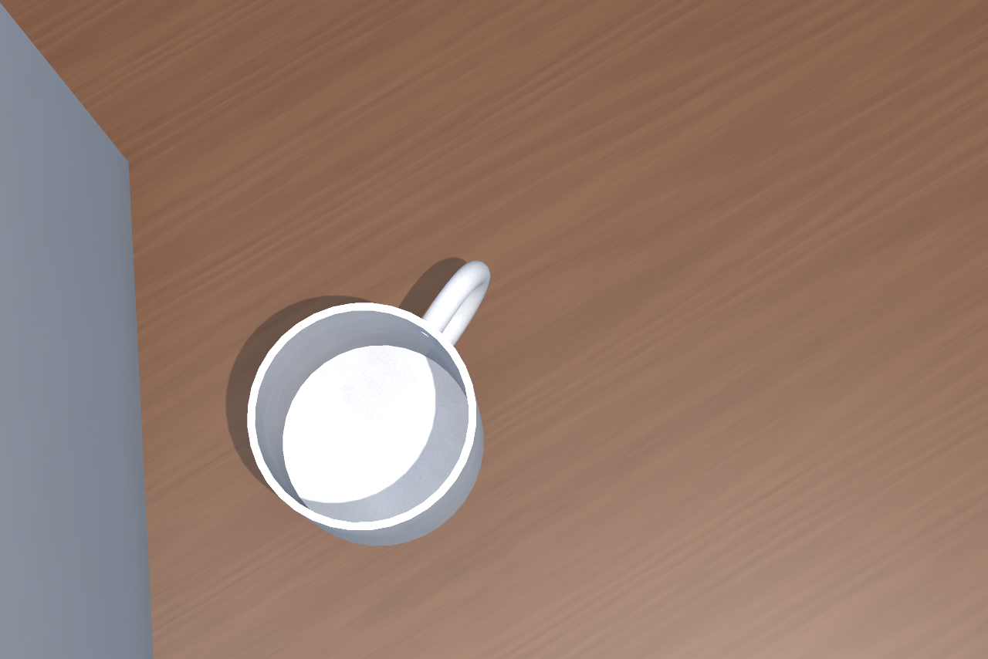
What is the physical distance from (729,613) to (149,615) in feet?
0.79

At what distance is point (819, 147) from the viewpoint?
0.81 metres

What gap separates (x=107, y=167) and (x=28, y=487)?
20.3cm

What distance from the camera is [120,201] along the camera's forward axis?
2.605ft

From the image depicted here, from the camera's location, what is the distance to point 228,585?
78.4 cm

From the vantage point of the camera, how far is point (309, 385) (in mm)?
795

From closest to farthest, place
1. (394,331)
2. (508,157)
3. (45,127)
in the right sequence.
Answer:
(45,127) → (394,331) → (508,157)

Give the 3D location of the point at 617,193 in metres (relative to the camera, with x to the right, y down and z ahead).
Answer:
(0.053, -0.059, 0.810)

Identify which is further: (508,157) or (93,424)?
(508,157)

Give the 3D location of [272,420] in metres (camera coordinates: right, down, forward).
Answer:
(-0.089, 0.037, 0.761)

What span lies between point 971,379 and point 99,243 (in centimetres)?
36.4

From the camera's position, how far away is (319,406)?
79.3 cm

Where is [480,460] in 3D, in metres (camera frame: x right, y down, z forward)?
(-0.006, 0.054, 0.780)

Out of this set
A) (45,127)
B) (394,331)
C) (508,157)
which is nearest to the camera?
(45,127)

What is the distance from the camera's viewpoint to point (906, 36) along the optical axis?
2.689 ft

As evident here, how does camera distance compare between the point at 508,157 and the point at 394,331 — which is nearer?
the point at 394,331

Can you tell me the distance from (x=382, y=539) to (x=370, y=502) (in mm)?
34

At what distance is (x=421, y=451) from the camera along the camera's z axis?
31.03 inches

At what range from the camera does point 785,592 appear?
2.548ft

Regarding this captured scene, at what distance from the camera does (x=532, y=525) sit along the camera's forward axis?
0.79m

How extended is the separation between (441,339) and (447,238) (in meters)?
0.10

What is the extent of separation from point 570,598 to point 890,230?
208 mm
